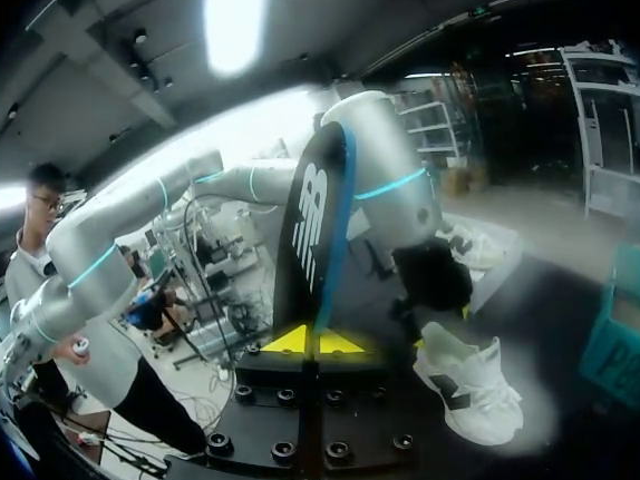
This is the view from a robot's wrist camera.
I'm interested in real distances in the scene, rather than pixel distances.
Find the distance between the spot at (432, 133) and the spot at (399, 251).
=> approx 439 cm
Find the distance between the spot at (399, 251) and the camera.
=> The camera is 29 cm from the spot at (399, 251).
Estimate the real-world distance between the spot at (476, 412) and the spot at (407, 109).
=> They're about 428 cm apart.
